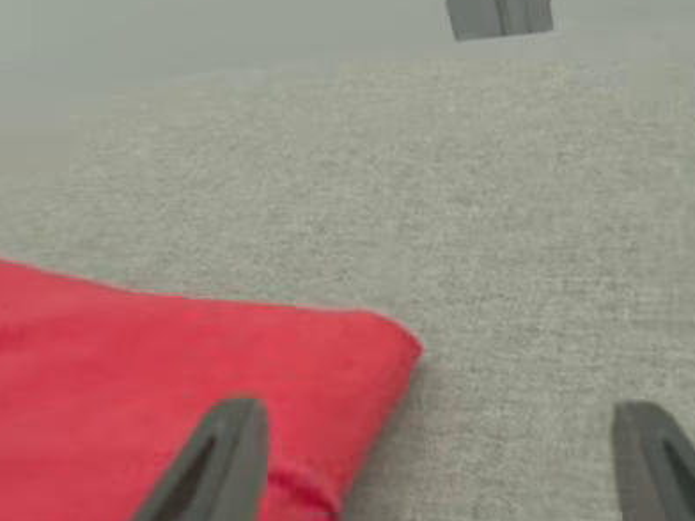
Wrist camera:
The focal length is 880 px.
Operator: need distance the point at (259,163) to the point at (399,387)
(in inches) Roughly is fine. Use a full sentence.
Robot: The point at (259,163) and the point at (399,387) sit about 6 in from each other.
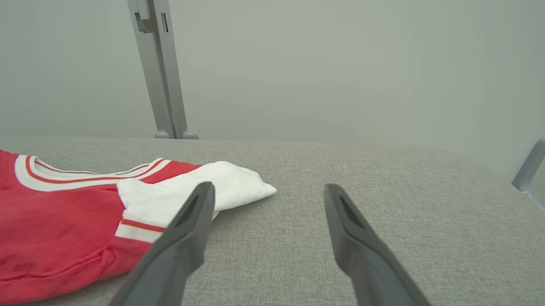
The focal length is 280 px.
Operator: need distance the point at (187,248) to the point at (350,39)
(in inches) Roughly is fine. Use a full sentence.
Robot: The point at (187,248) and the point at (350,39) sit about 24 in from each other.
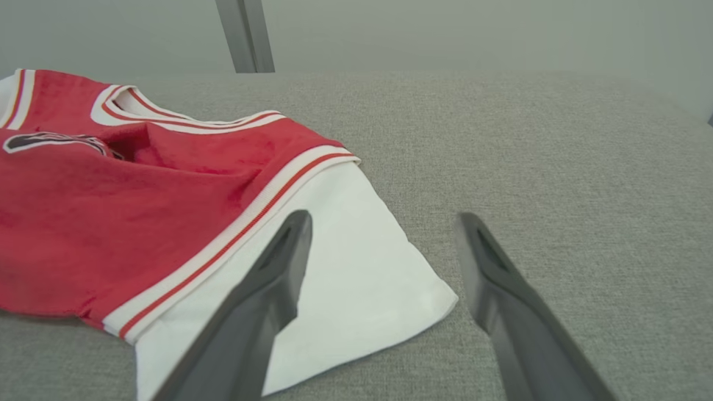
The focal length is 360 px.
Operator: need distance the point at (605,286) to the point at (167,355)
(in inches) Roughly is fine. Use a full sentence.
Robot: The point at (605,286) and the point at (167,355) sit about 8 in from each other.
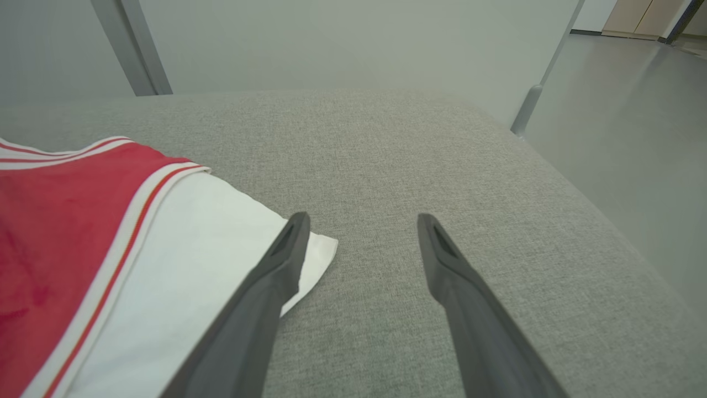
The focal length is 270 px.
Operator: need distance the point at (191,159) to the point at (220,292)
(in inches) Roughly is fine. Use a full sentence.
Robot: The point at (191,159) and the point at (220,292) sit about 5 in from each other.
